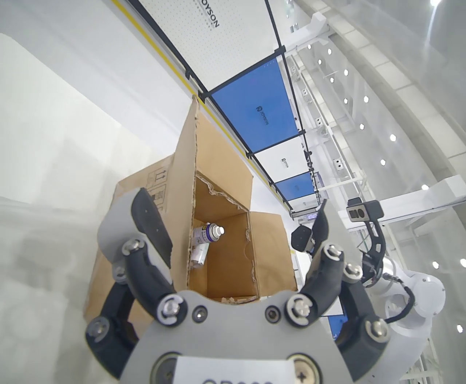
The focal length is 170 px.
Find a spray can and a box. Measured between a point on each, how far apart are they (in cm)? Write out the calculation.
Spray can: pixel (209, 232), depth ≈ 42.3 cm
Box: pixel (204, 183), depth ≈ 37.6 cm
Difference across the image ≈ 11.7 cm
Depth difference = 42.3 - 37.6 = 4.7 cm
Total distance = sqrt(difference across the image^2 + depth difference^2) = sqrt(11.7^2 + 4.7^2) = 12.6 cm
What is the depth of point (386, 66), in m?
4.619
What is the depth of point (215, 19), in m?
1.582
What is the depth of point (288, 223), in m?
4.942
